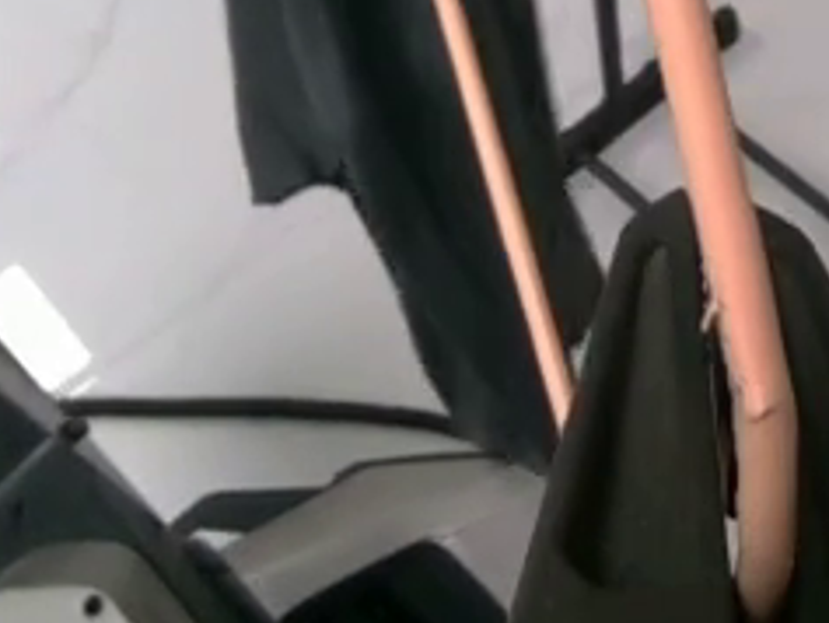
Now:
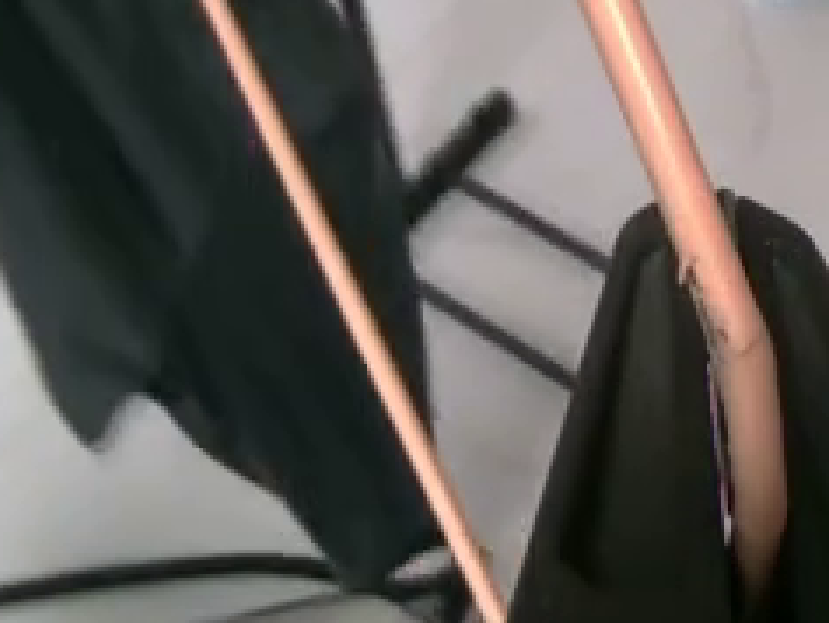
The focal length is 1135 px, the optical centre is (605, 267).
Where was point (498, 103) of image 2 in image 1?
[726, 19]
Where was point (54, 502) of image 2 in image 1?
[269, 331]
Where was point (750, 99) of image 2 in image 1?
out of view
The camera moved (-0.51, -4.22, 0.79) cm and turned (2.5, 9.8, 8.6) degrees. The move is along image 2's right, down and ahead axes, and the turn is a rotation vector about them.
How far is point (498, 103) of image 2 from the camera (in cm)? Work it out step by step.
Match in image 1: (726, 19)
Lens distortion: small
Without the rotation = (726, 19) rotated by (-2.5, -9.8, -8.6) degrees = (497, 70)
Parallax in y = 70 - 103 = -33 px
Pixels from centre = 70 - 267 = -197 px
Depth = (focal length · move down - pixels from centre · move ahead) / parallax = (1135 · (-4.22) - (-197) · 0.79) / (-33) = (-4789.7 - (-155.63)) / (-33) = -4634.07 / (-33) = 140.4 cm
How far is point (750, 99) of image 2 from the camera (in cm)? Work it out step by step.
Match in image 1: out of view, so can't triangulate
Estimated depth ≈ 144.7 cm
